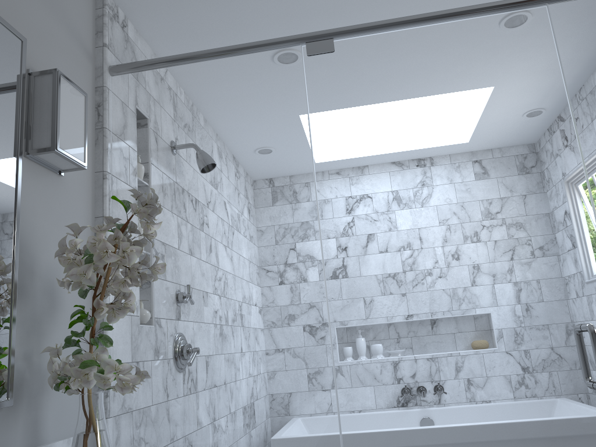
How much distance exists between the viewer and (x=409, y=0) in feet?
7.15

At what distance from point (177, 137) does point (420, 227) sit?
308cm

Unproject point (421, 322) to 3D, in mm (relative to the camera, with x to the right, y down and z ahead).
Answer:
(1357, 1087, 5689)

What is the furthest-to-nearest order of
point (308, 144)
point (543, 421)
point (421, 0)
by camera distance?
1. point (308, 144)
2. point (543, 421)
3. point (421, 0)

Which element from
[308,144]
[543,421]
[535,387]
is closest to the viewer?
[543,421]

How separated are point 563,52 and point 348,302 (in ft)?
12.0

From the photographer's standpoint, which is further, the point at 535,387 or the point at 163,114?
the point at 163,114

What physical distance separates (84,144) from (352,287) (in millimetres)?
4740

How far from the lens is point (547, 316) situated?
5.37 m

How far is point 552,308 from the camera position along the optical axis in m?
5.41

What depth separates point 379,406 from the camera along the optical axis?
17.2ft

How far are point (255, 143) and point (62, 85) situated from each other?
5230 millimetres

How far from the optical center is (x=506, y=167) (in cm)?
638

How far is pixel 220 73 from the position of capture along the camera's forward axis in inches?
248

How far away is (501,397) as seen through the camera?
16.5 ft

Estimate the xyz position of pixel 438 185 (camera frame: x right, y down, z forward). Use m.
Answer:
(1.76, -0.48, 6.45)

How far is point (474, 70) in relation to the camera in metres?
5.87

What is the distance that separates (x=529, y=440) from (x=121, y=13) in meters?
4.19

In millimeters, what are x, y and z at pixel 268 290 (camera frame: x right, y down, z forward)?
(-359, 821, 6304)

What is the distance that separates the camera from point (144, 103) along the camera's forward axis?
5969 millimetres

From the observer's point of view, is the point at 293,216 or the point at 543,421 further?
the point at 293,216

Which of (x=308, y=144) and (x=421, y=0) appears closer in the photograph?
(x=421, y=0)

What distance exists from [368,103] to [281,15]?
415 cm
